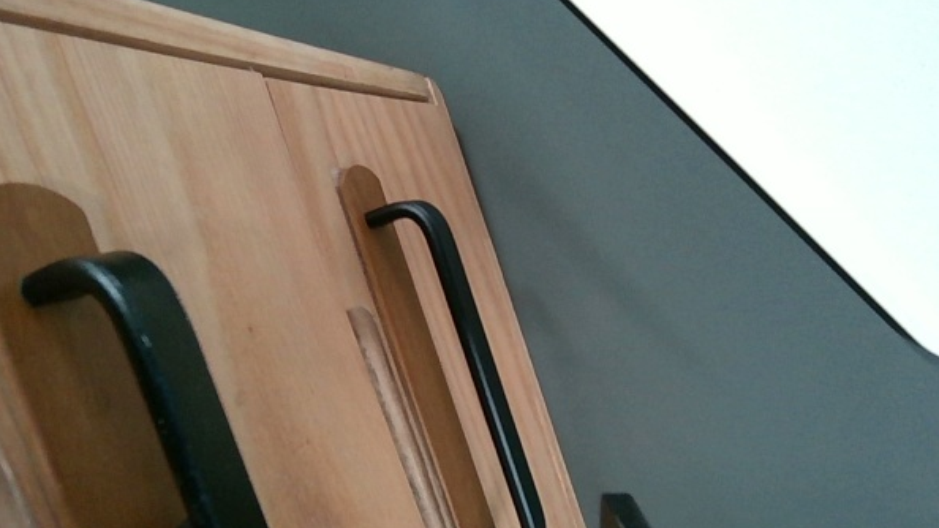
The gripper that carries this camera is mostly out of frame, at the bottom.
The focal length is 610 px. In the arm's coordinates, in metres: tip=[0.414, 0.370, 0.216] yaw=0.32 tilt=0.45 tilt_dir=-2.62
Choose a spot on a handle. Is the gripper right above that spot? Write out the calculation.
Handle: at (131, 288)
Going straight down, the gripper lands at: (603, 309)
Gap right in the image ~ -0.035 m
Gap up in the image ~ 0.063 m
Image right, in the arm's axes = (cos(yaw), sin(yaw)) = (cos(0.32), sin(0.32)) = (0.949, 0.315)
Image up, in the arm's axes = (-sin(yaw), cos(yaw)) = (-0.315, 0.949)
Move = gap right * image right + gap up * image up = -0.035 * (0.949, 0.315) + 0.063 * (-0.315, 0.949) = (-0.053, 0.049) m
Target = tip + move = (0.414, 0.370) + (-0.053, 0.049) = (0.361, 0.419) m
Distance to move = sqrt((-0.053)**2 + 0.049**2) = 0.072 m
Lined up (within 0.02 m)? 0.072 >= 0.02, so no
